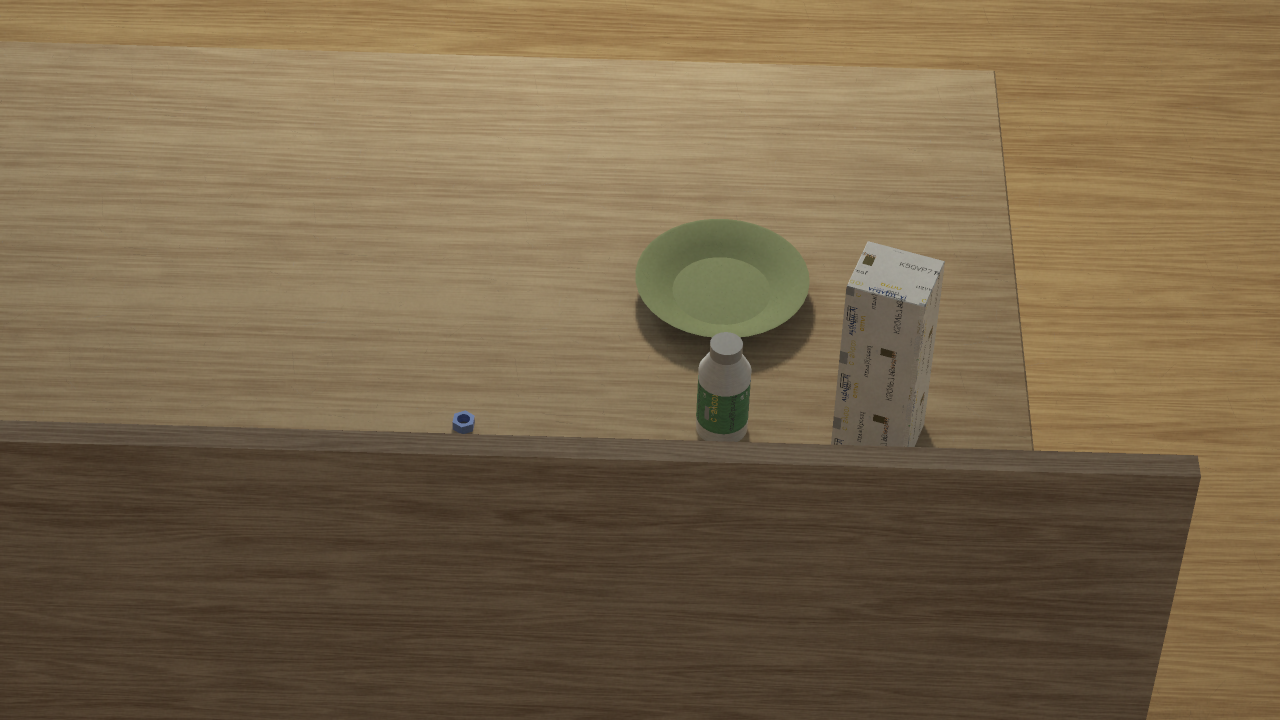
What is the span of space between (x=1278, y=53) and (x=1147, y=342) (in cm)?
64.2

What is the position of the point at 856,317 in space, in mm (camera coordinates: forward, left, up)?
(2677, -193, 38)

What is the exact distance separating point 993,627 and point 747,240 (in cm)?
90.0

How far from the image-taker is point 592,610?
7.056 feet

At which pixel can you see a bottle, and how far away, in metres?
[723,390], 2.754 metres

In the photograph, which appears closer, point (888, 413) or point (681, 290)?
point (888, 413)

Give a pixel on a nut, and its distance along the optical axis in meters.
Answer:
(463, 418), 2.817 meters

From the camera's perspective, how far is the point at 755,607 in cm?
214.5

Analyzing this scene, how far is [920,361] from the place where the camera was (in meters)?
2.70

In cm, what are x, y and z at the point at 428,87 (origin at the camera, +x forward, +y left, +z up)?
(316.6, 22.3, 28.7)

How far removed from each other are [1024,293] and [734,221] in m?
0.97

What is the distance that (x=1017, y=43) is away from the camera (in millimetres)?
4238

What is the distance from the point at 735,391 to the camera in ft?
9.05

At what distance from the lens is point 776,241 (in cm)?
297.8

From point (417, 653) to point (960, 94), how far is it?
1.22 meters

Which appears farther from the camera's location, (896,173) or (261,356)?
(896,173)

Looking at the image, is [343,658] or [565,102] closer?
[343,658]

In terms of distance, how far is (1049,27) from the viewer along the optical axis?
426.5 cm

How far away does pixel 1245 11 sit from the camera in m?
4.30
